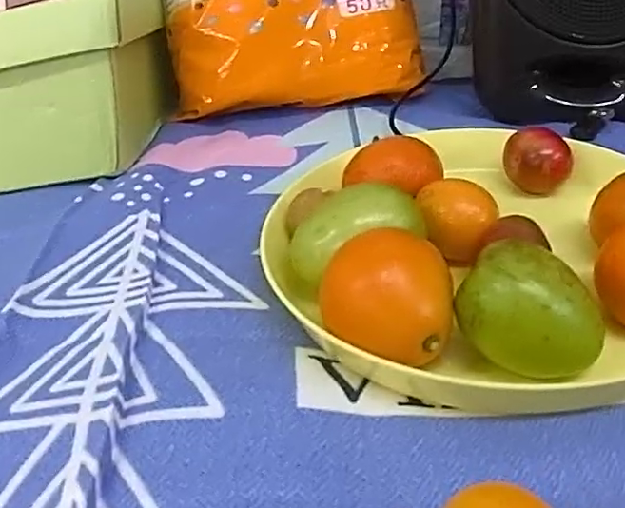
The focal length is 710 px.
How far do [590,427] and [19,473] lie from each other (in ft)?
0.547

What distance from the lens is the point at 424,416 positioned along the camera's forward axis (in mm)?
197

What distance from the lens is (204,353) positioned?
22.8cm

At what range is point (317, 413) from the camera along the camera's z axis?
201 millimetres

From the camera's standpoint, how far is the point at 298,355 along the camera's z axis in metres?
0.224

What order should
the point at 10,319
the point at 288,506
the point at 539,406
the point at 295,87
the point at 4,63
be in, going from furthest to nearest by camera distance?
the point at 295,87, the point at 4,63, the point at 10,319, the point at 539,406, the point at 288,506

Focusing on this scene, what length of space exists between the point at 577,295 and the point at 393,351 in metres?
0.058

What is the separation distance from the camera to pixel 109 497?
17.8 cm

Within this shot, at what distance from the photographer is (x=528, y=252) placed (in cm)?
20.7

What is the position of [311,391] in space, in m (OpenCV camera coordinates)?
(-0.001, 0.040, 0.209)

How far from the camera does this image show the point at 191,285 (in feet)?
0.869

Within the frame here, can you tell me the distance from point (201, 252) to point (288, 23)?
0.542 ft

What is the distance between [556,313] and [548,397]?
0.083ft

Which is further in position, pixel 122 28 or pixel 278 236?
pixel 122 28

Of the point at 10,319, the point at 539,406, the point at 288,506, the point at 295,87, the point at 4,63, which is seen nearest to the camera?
the point at 288,506

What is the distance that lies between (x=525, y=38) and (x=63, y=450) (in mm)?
309

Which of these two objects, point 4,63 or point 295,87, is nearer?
point 4,63

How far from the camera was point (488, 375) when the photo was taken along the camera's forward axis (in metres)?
0.210

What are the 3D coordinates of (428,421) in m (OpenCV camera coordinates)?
(0.032, 0.047, 0.195)

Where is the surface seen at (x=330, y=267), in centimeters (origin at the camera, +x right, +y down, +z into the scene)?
(0.5, 0.4, 21.4)

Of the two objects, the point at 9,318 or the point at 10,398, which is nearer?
the point at 10,398

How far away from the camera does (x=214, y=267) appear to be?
0.904ft
